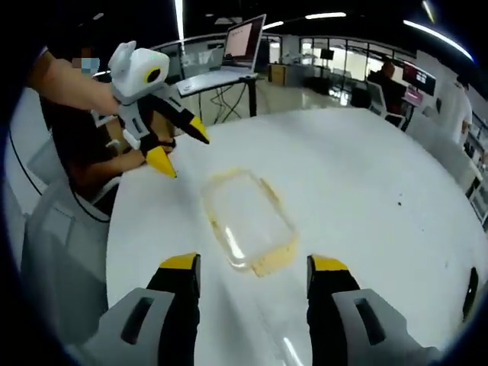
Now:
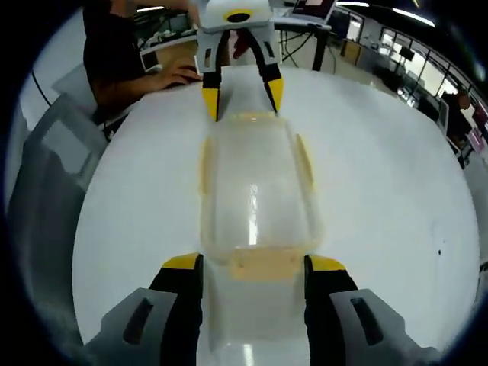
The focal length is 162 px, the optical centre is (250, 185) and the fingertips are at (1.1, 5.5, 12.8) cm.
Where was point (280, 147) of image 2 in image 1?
[252, 191]
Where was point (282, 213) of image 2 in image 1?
[269, 228]
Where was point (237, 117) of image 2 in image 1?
[214, 178]
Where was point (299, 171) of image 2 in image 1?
[269, 199]
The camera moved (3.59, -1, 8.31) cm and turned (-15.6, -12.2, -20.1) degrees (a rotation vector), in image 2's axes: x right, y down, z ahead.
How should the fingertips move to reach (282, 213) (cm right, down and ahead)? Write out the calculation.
Same point in image 1: (269, 228)
Lens distortion: too large to triangulate
Depth by eye ≈ 15.1 cm
Right of the camera ≈ 3.0 cm
Down from the camera ≈ 2.8 cm
Offset = (right, down, depth) − fingertips = (3.0, 2.8, 15.1) − (1.1, 5.5, 12.8) = (1.9, -2.7, 2.3) cm
If I closed now, would that point be between the fingertips? no
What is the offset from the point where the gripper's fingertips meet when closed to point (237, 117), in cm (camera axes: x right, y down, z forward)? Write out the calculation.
Same point in image 1: (214, 178)
Lens distortion: small
Without the rotation = (214, 178) rotated by (15.6, 12.2, 20.1) degrees = (260, 127)
Disparity in x = 260 − 237 = 23 px
Pixels from centre = 260 − 250 = 10 px
Depth = (focal length × move right − pixels from centre × move ahead) ÷ disparity = (162 × 3.59 − 10 × 8.31) ÷ 23 = (581.58 − 83.1) ÷ 23 = 498.48 ÷ 23 = 21.7 cm
Right of the camera ≈ -1.9 cm
Down from the camera ≈ -9.6 cm
Offset = (right, down, depth) − fingertips = (-1.9, -9.6, 21.7) − (1.1, 5.5, 12.8) = (-3.0, -15.1, 8.9) cm
If I closed now, would that point be between the fingertips? no
